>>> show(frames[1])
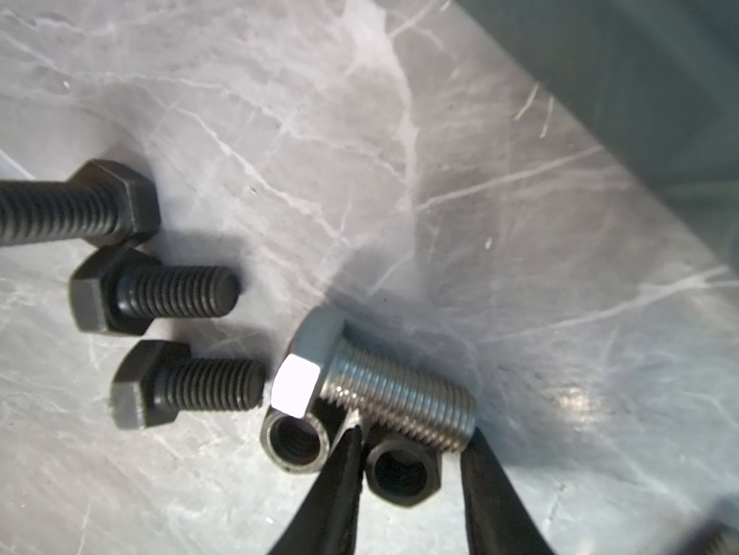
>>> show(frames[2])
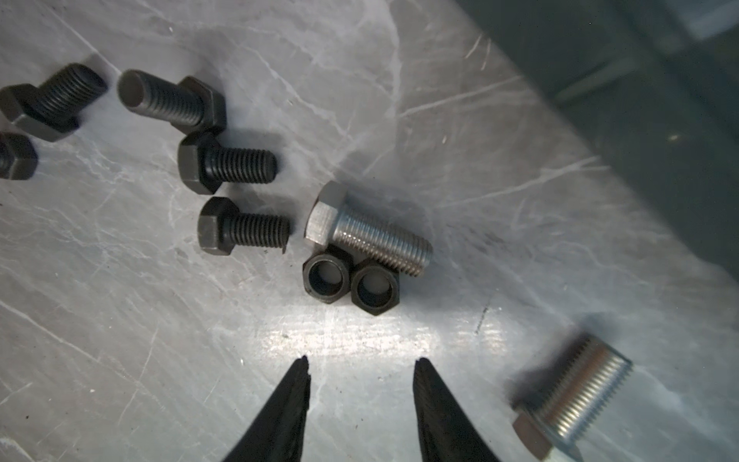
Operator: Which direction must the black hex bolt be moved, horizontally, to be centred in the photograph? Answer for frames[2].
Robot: right
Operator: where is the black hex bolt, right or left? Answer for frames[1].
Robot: left
